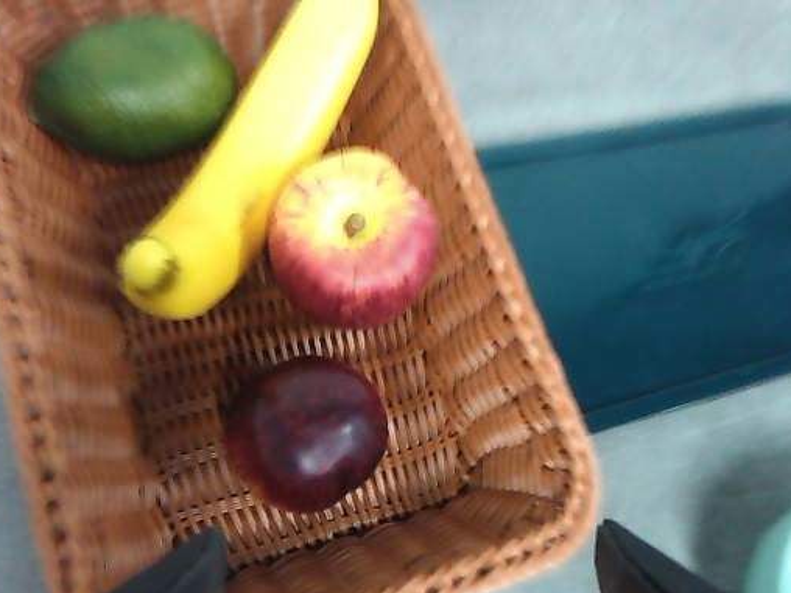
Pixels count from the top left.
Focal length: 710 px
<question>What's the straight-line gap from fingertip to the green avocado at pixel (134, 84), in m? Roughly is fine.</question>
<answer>Around 0.25 m.</answer>
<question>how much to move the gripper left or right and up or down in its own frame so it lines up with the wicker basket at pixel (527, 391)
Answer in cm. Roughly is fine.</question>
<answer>Right 5 cm / down 4 cm.</answer>
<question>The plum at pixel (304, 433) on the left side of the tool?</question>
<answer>Yes.</answer>
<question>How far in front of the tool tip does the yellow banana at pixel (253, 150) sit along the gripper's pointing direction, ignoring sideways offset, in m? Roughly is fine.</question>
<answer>Around 0.20 m.</answer>
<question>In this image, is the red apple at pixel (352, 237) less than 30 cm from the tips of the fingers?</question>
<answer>Yes.</answer>
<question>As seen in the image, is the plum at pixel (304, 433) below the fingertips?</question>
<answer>No.</answer>
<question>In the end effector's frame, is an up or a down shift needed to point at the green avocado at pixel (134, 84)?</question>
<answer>Up.</answer>
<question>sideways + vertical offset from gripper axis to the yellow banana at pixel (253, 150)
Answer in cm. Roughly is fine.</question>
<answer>Left 7 cm / up 6 cm.</answer>
